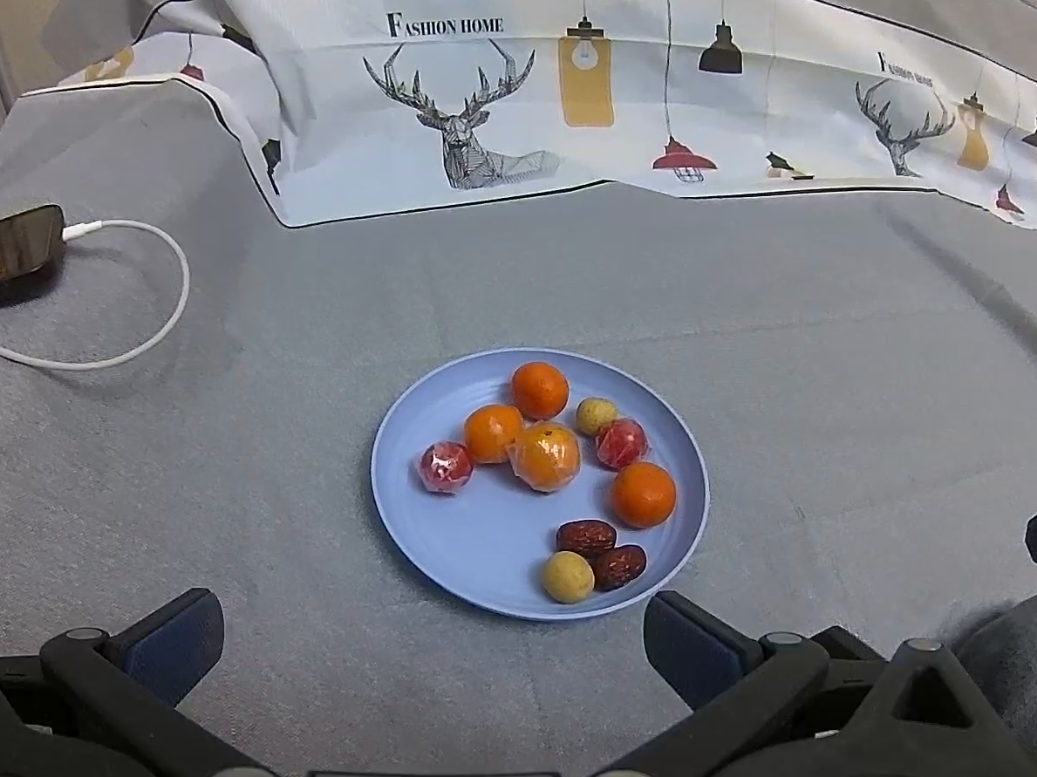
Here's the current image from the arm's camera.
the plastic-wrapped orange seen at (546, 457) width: 4 centimeters.
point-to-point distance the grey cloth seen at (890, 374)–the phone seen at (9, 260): 63 centimeters.
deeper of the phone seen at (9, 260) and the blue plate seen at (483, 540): The blue plate.
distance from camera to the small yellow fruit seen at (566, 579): 32 centimeters.
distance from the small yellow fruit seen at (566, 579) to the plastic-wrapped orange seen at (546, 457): 7 centimeters.
